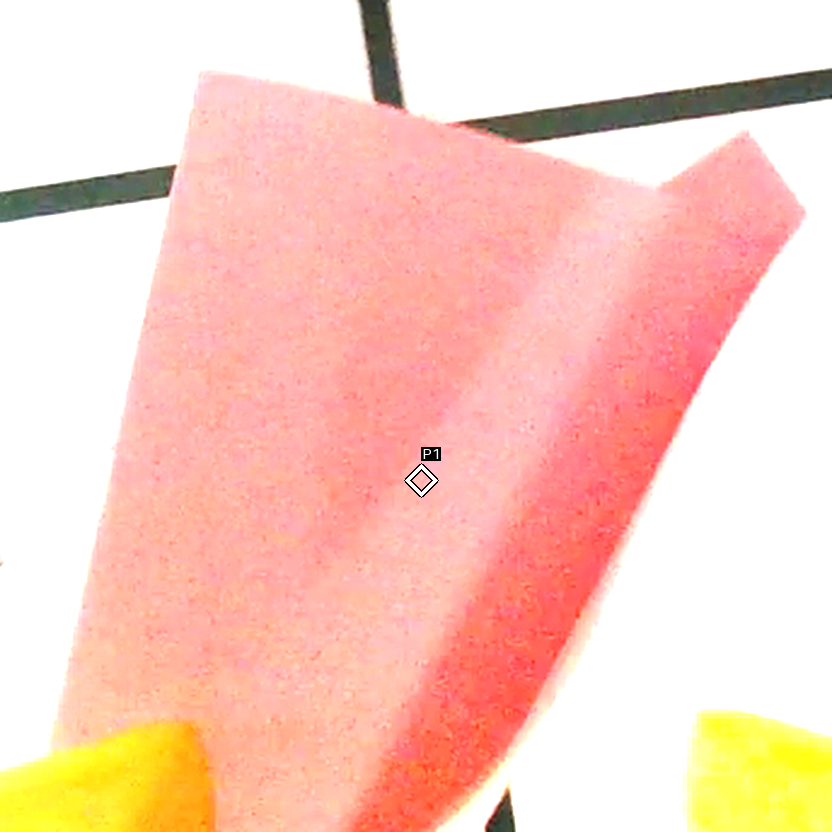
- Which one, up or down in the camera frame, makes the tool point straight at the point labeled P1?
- Up
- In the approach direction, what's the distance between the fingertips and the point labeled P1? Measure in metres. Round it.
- 0.03 m
